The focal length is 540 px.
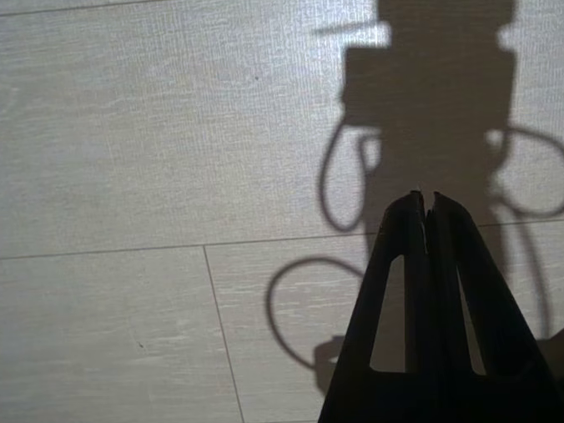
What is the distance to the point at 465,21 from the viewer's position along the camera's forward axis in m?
0.383

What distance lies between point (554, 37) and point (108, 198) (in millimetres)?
377

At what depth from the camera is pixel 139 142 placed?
463 mm

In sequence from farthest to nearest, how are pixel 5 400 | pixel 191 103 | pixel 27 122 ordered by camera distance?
pixel 5 400, pixel 27 122, pixel 191 103

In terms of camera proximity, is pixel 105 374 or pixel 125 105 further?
pixel 105 374

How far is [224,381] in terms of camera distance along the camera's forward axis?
1.736ft

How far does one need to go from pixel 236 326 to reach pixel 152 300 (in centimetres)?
7.8

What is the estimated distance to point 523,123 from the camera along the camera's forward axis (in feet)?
1.306

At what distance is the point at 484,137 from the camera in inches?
16.03

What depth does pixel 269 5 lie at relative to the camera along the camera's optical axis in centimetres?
40.8

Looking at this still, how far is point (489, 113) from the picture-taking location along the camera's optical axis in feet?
1.314

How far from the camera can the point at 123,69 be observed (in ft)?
1.462

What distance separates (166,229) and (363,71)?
21.2cm

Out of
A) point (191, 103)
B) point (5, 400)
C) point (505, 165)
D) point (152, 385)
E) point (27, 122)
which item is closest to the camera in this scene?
point (505, 165)

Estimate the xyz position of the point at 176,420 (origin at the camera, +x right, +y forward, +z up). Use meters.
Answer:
(-0.103, 0.556, -0.208)

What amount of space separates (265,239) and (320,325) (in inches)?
3.74

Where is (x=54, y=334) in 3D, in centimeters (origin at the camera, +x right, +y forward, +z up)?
(-20.9, 54.6, -11.6)

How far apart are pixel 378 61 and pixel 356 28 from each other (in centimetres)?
2.8

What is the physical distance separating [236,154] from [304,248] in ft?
0.313

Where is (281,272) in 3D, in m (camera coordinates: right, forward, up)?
(0.001, 0.478, -0.053)

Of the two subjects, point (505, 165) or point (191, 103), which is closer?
point (505, 165)

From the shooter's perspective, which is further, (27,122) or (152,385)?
(152,385)

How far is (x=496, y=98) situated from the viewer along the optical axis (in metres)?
0.396
